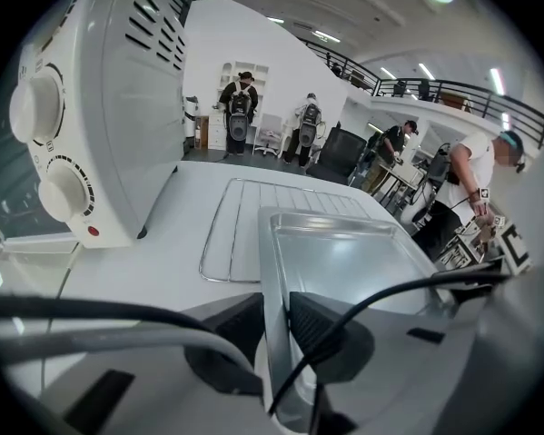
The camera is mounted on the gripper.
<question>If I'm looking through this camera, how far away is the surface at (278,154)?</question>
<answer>315.1 cm</answer>
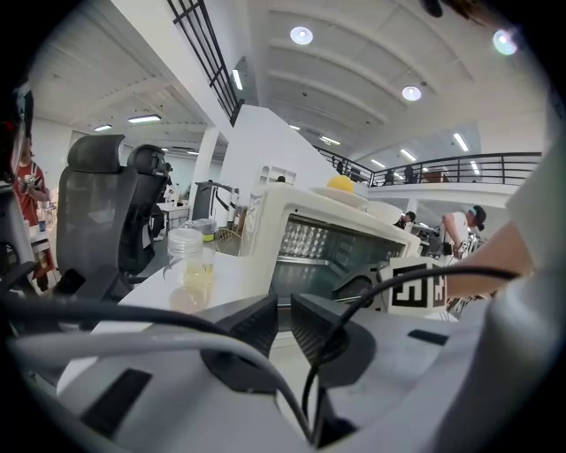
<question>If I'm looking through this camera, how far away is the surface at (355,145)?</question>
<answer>689.1 cm</answer>
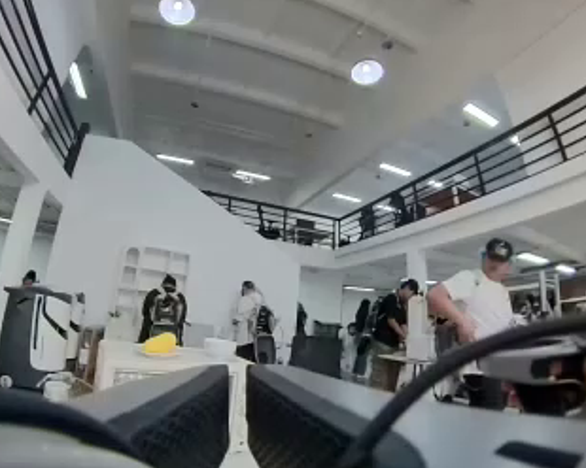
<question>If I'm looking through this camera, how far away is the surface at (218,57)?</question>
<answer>550.9 cm</answer>
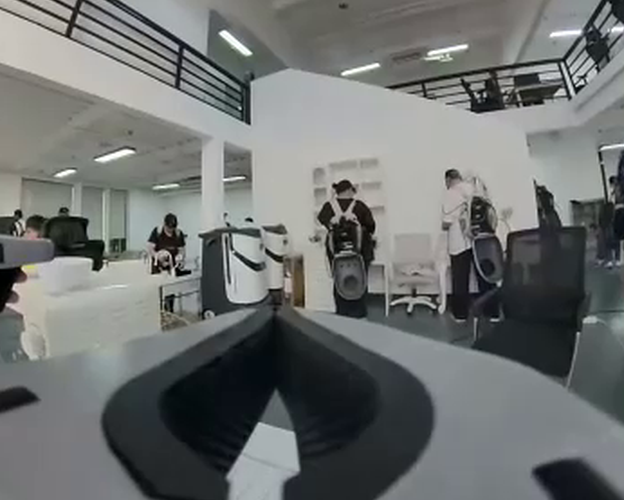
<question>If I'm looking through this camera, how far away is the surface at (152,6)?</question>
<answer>231.5 cm</answer>
